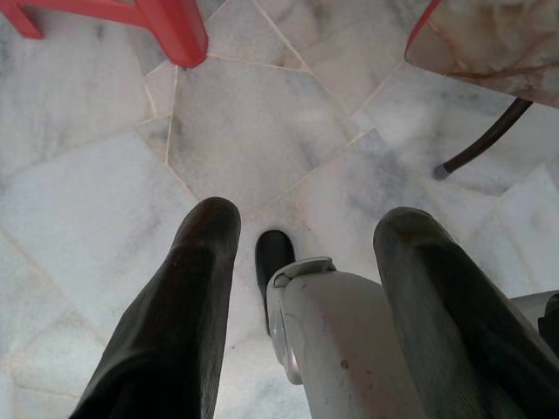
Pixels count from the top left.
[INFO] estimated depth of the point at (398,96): 67.6 cm.
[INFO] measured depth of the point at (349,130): 66.9 cm.
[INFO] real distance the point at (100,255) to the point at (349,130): 51.2 cm.
